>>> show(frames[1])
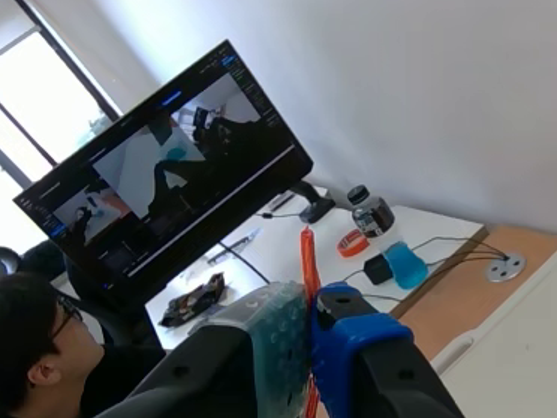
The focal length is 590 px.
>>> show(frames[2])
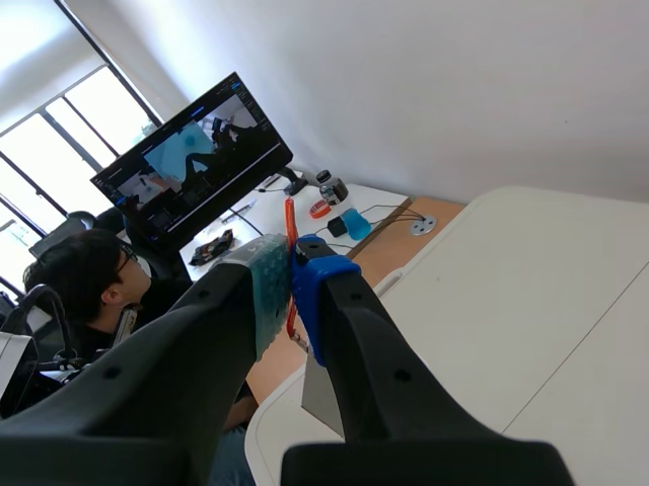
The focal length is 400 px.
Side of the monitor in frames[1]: left.
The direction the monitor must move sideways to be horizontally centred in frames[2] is right.
